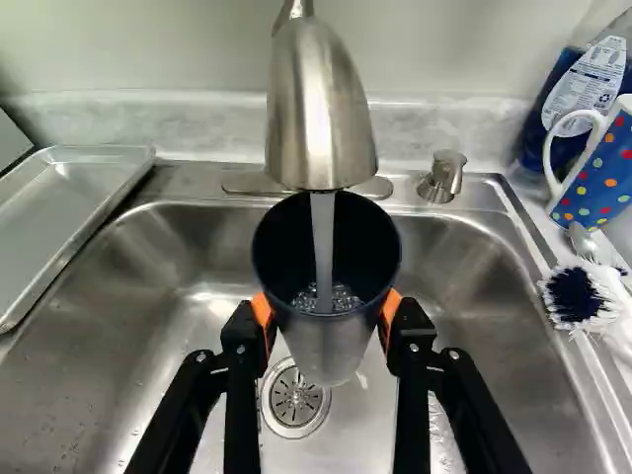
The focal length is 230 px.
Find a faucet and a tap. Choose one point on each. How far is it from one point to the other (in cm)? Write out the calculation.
Faucet: pixel (319, 137), depth ≈ 9.2 cm
Tap: pixel (439, 185), depth ≈ 31.6 cm
Gap across the image ≈ 16.1 cm
Depth gap = 31.6 − 9.2 = 22.4 cm
Total distance = √(gap across the image² + depth gap²) = √(16.1² + 22.4²) = 27.6 cm
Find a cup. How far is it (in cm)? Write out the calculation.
Location: (580, 192)
Edges: (587, 110), (587, 228)
Span in the image = 228 − 110 = 118 px
True span ≈ 12.8 cm
Depth = focal length × true span / span in the image = 230 × 12.8 / 118 = 24.9 cm
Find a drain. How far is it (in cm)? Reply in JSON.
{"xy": [294, 405], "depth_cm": 36.0}
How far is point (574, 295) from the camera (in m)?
0.187
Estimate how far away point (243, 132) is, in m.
0.377
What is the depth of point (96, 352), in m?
0.288
